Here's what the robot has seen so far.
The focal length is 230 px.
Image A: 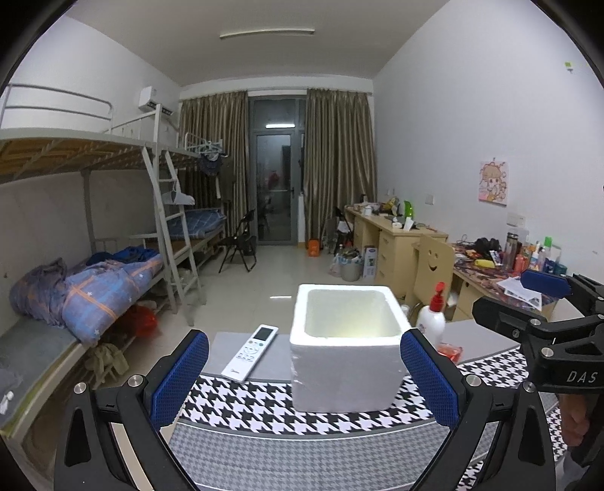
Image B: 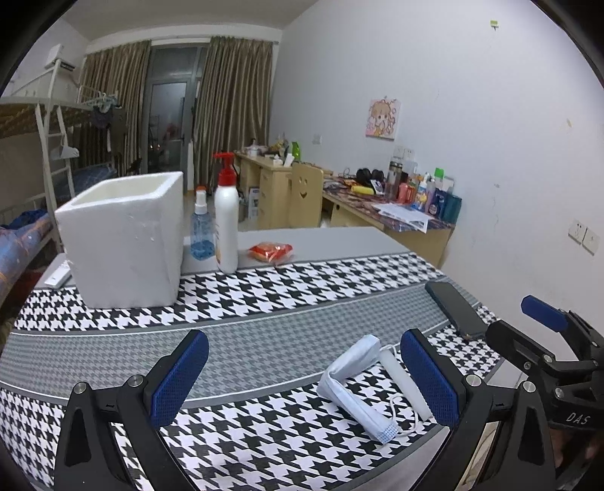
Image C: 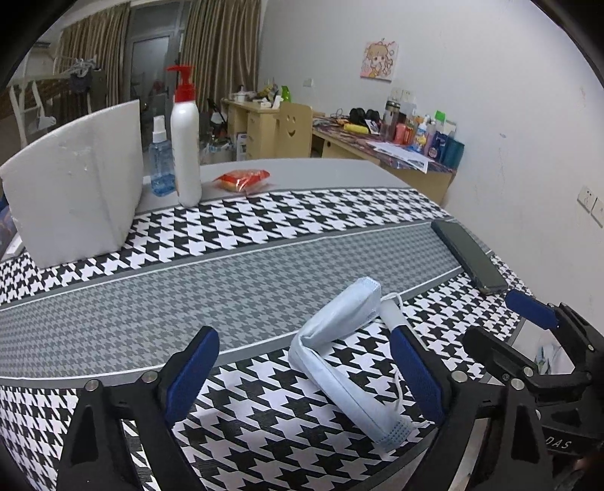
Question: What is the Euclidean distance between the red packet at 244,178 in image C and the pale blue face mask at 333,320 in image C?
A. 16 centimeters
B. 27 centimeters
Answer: B. 27 centimeters

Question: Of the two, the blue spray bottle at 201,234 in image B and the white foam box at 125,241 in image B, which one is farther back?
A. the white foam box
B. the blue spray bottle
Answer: B. the blue spray bottle

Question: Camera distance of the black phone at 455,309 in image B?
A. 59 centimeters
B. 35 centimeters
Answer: B. 35 centimeters

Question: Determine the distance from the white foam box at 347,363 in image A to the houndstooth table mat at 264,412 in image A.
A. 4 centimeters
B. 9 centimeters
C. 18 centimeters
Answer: C. 18 centimeters

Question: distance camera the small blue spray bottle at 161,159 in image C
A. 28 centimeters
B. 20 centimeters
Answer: A. 28 centimeters

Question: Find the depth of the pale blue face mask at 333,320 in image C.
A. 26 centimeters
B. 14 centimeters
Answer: B. 14 centimeters

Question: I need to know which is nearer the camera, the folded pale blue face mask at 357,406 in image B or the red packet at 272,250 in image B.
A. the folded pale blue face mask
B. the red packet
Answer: A. the folded pale blue face mask

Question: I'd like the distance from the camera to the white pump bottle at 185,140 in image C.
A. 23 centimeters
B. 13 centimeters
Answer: A. 23 centimeters

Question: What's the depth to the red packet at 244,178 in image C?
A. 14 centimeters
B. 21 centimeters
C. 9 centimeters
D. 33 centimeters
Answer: D. 33 centimeters

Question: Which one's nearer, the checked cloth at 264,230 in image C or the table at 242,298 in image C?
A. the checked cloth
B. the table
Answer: B. the table

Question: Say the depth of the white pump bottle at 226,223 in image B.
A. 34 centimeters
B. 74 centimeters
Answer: A. 34 centimeters

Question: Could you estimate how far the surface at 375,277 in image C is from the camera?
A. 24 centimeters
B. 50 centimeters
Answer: A. 24 centimeters

